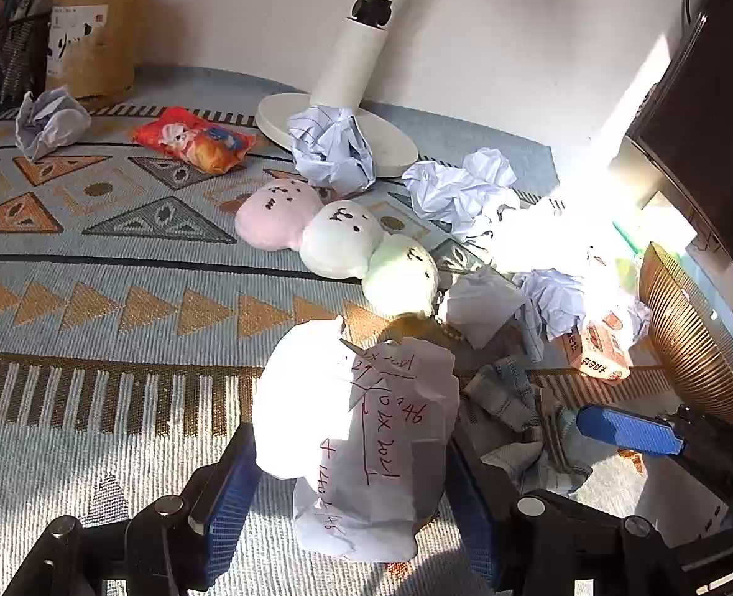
The picture puts the point at (604,366) at a depth of 231 mm.
The camera sees the paper ball @ (358,440) at a depth of 84 mm.
In this image, the depth of the point at (303,265) is roughly 201 mm.
From the look of it, the point at (174,291) is 157 mm from the camera.
Of the two, the point at (234,37) and the point at (204,265), the one nearest the camera is the point at (204,265).
